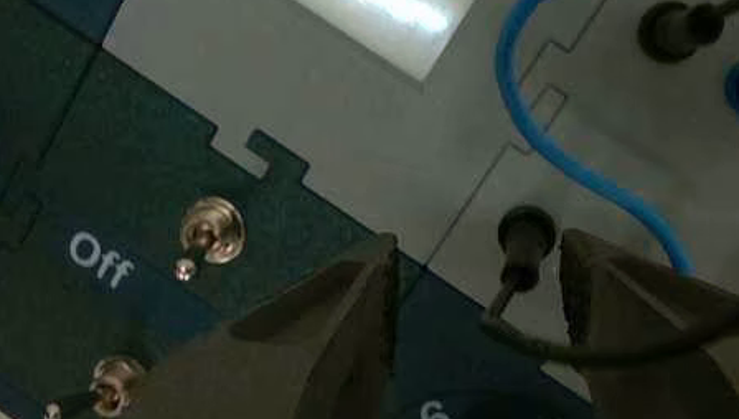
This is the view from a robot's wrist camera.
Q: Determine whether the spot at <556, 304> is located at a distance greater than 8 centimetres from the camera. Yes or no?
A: Yes
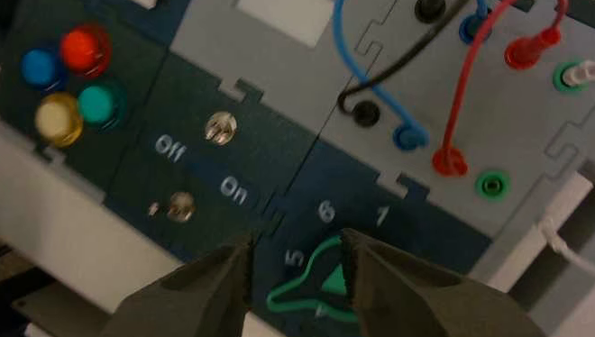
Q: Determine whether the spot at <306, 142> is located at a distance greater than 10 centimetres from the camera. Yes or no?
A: Yes
